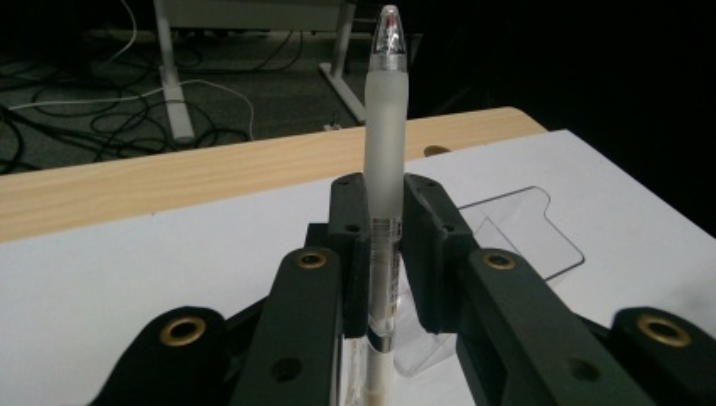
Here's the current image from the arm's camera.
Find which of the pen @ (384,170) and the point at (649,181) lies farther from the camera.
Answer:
the point at (649,181)
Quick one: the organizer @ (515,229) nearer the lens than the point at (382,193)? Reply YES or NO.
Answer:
NO
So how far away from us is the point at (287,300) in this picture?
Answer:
6.3 cm
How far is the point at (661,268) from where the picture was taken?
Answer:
40.0 cm
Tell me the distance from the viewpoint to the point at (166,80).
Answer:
140.4 cm
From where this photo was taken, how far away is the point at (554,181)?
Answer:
47.0 cm
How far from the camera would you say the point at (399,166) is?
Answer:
9.6 cm
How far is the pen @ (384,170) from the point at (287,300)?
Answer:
4.5 cm
